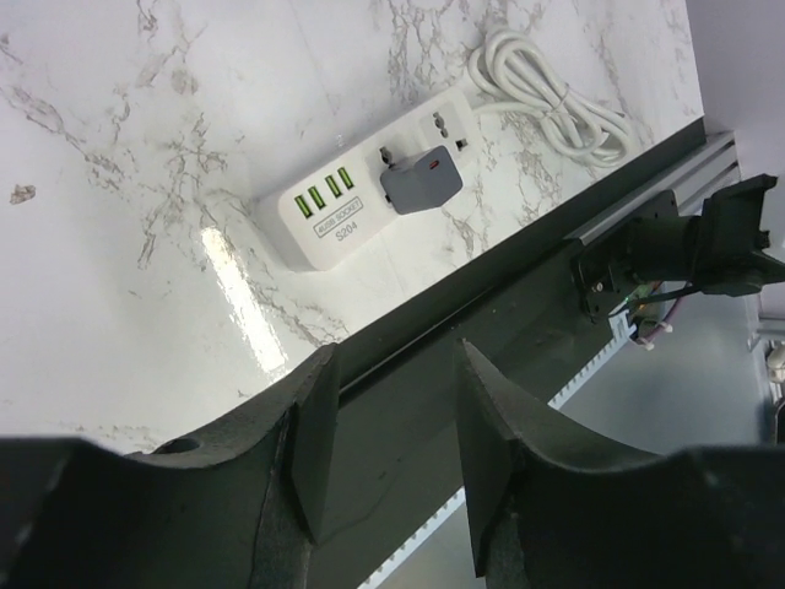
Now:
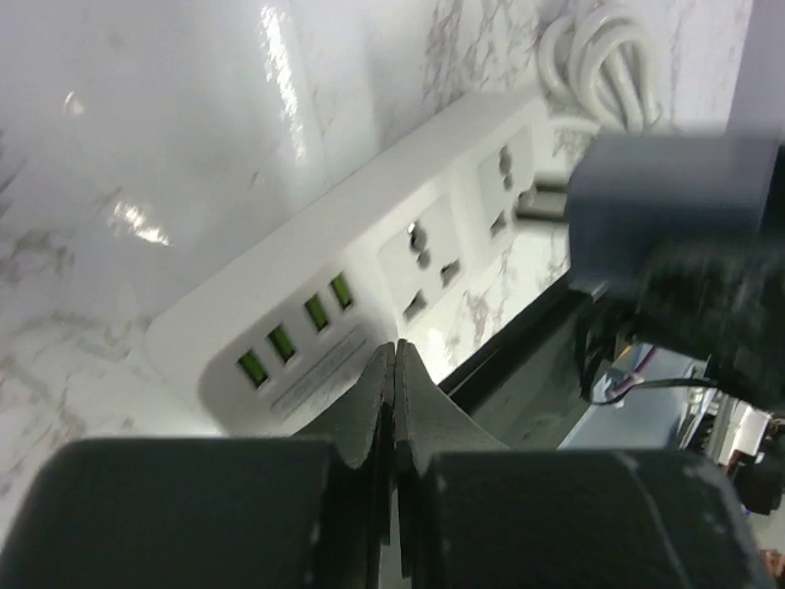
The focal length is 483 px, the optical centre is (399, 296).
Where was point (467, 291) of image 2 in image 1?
[450, 214]
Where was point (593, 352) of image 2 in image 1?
[594, 285]
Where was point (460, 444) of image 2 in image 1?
on the gripper
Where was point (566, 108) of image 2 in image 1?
[500, 96]
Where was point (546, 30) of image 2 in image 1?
[472, 53]
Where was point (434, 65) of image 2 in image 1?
[395, 78]
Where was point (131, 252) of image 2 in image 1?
[249, 165]
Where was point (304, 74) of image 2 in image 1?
[321, 86]
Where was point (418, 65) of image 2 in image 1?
[385, 78]
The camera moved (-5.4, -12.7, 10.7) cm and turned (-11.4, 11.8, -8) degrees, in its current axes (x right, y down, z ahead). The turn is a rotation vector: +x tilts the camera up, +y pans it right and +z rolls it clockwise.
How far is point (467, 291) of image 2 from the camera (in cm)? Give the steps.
Match in image 1: (450, 214)
Lens distortion: small
With the camera's turn undone = (450, 214) rotated by (11.4, -11.8, 8) degrees = (369, 112)
Shift in y = 112 - 291 = -179 px
Pixels from centre = 112 - 296 = -184 px
Depth = (focal length * move down - pixels from centre * move ahead) / shift = (483 * (-12.7) - (-184) * 10.7) / (-179) = (-6134.1 - (-1968.8)) / (-179) = -4165.3 / (-179) = 23.3 cm
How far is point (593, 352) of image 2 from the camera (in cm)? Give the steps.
Match in image 1: (594, 285)
Lens distortion: small
With the camera's turn undone = (594, 285) rotated by (11.4, -11.8, 8) degrees = (495, 210)
Shift in y = 210 - 352 = -142 px
Pixels from centre = 210 - 296 = -86 px
Depth = (focal length * move down - pixels from centre * move ahead) / shift = (483 * (-12.7) - (-86) * 10.7) / (-142) = (-6134.1 - (-920.2)) / (-142) = -5213.9 / (-142) = 36.7 cm
